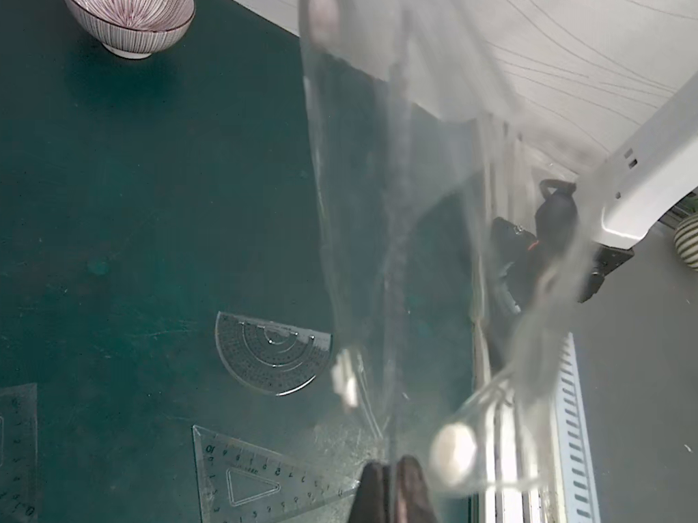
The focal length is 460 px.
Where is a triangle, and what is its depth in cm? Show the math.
Location: (246, 488)
Edges: (228, 487), (278, 484)
Apparent size = √((278 − 228)² + (487 − 484)²) = 50 px
True size ≈ 3.3 cm
Distance = focal length × true size ÷ apparent size = 460 × 3.3 ÷ 50 = 30.4 cm
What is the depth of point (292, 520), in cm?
31.6
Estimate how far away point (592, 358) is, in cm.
54.4
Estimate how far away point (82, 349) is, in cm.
31.2
